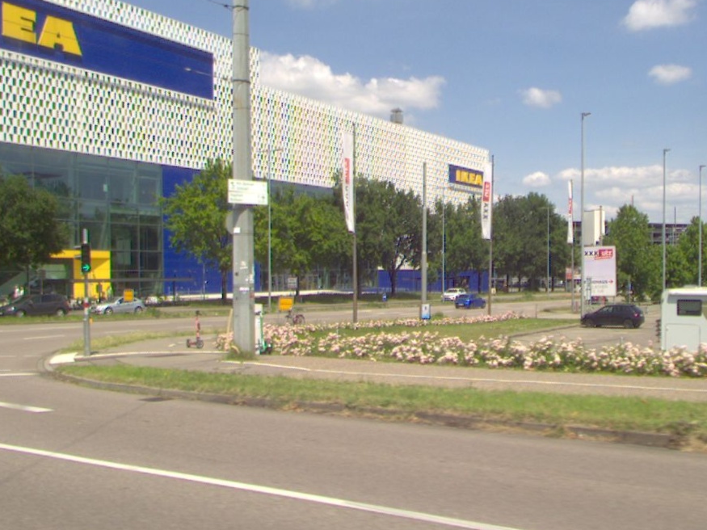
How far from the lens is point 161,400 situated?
12.3 meters

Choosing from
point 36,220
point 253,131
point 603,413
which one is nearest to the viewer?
point 603,413

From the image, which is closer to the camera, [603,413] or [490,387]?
[603,413]

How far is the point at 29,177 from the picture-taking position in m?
65.2

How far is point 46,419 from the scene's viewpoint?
1018 centimetres

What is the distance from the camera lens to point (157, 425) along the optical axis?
9634mm

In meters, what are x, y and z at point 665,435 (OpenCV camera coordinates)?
(3.13, 1.64, 7.69)

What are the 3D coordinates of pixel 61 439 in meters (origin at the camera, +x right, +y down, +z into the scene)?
(-3.06, 1.77, 8.60)

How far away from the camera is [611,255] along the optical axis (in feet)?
224

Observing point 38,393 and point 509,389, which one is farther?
point 38,393

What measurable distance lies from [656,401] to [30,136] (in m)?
83.1

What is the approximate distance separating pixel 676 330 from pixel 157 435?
20.2m

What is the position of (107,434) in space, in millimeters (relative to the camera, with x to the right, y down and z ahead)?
(-2691, 1801, 8953)

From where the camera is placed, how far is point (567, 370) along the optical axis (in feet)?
45.0

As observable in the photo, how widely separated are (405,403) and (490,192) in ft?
153

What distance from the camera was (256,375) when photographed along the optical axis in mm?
13512

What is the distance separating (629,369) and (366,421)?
5.53 meters

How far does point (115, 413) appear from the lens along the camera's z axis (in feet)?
35.1

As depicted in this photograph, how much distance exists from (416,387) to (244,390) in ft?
8.43

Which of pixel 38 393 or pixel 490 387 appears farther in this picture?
pixel 38 393

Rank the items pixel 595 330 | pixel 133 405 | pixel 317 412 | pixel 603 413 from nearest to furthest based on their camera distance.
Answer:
pixel 603 413 < pixel 317 412 < pixel 133 405 < pixel 595 330

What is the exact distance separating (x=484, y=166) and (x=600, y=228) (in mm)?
25833

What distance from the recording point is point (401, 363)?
1626 cm
